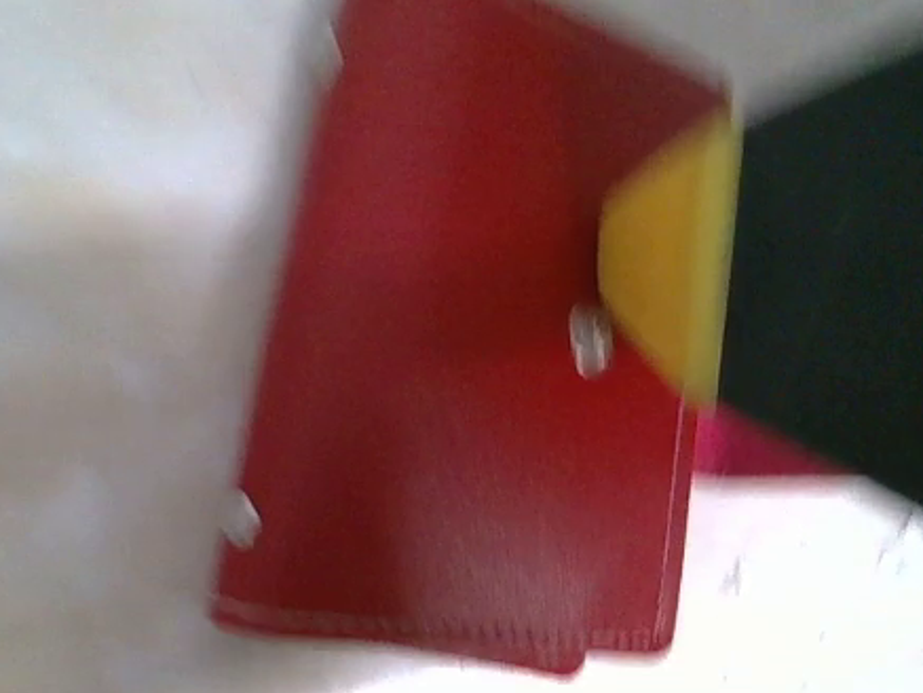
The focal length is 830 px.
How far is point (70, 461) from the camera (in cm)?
12.6
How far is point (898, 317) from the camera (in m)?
0.089
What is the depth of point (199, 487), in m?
0.133
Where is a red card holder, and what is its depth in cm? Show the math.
Position in the image: (457, 491)
Endpoints: (436, 649), (551, 6)
Span in the image = √((551 − 436)² + (649 − 6)²) = 653 px
Actual span ≈ 10.2 cm
Depth = focal length × actual span / span in the image = 830 × 10.2 / 653 = 13.0 cm
